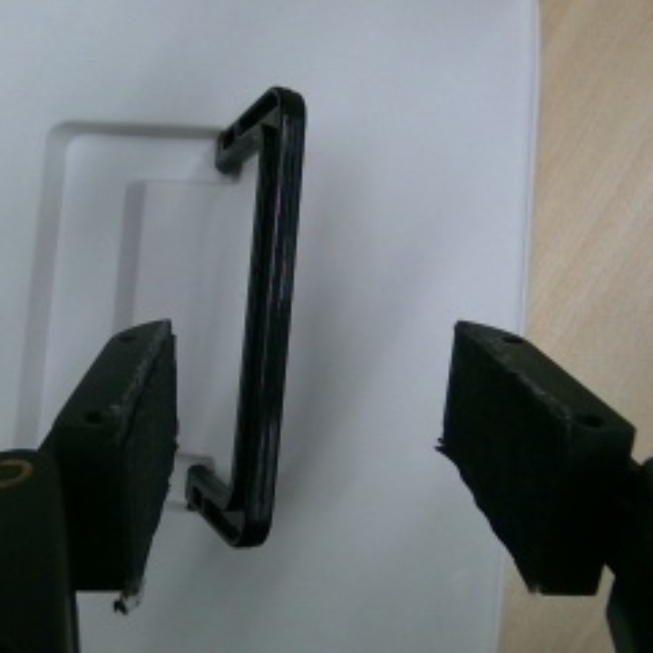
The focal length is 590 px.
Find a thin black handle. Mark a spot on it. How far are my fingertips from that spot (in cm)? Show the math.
Where the fingertips would meet: pixel (311, 366), depth ≈ 11.4 cm
Thin black handle: pixel (262, 314), depth ≈ 13.0 cm
Ahead = object depth - fingertip depth = 13.0 - 11.4 = 1.6 cm
Right of the fingertips ≈ -0.9 cm
Down from the fingertips ≈ -1.0 cm
Straight-line distance = sqrt(ahead^2 + right^2 + down^2) = sqrt(1.6^2 + (-0.9)^2 + (-1.0)^2) = 2.1 cm
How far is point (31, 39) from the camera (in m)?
0.178
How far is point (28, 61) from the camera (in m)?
0.178
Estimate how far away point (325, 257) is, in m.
0.172
